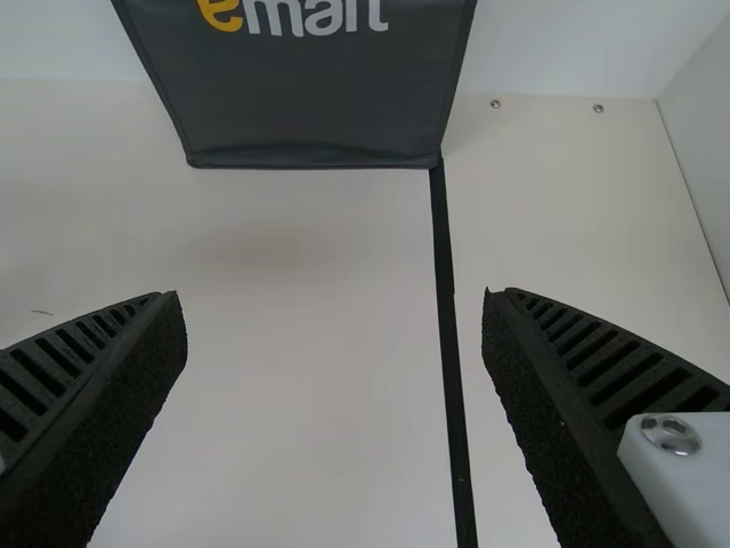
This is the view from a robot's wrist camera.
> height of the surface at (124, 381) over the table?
Its height is 34 cm.
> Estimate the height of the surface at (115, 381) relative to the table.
It's 35 cm up.
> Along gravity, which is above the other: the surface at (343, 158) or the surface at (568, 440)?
It's the surface at (568, 440).
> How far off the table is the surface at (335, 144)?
Its height is 4 cm.
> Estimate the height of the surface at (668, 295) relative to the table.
Its height is 0 cm.
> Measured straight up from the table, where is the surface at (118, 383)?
It's 34 cm up.
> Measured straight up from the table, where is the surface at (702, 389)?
Its height is 36 cm.
